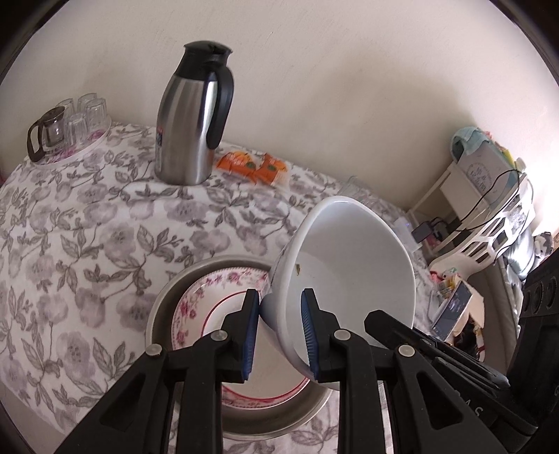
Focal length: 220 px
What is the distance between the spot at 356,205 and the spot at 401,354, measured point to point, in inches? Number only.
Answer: 3.6
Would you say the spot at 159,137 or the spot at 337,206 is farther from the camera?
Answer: spot at 159,137
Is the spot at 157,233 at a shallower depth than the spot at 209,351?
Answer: No.
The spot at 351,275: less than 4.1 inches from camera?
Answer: No.
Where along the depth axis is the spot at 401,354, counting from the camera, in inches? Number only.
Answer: 2.4
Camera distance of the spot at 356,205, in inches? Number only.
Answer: 5.0
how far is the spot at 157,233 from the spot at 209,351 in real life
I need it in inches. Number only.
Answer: 11.8
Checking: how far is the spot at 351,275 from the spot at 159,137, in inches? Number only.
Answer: 14.3
